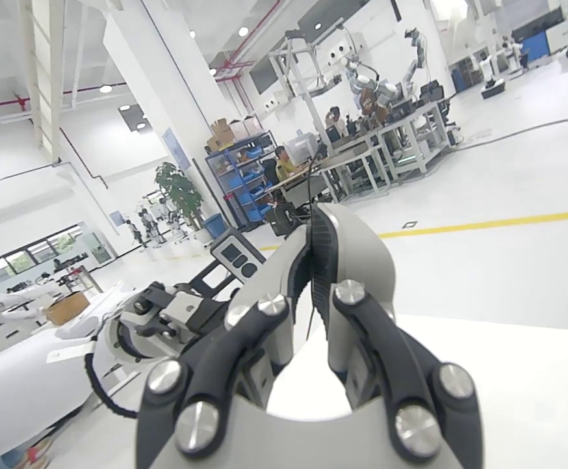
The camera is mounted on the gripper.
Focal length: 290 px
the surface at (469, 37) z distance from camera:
5.29 m
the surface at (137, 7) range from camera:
4.43 m
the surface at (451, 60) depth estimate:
5.46 m
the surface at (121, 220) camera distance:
7.08 m
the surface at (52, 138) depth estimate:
6.52 m
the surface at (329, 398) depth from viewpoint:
0.50 m
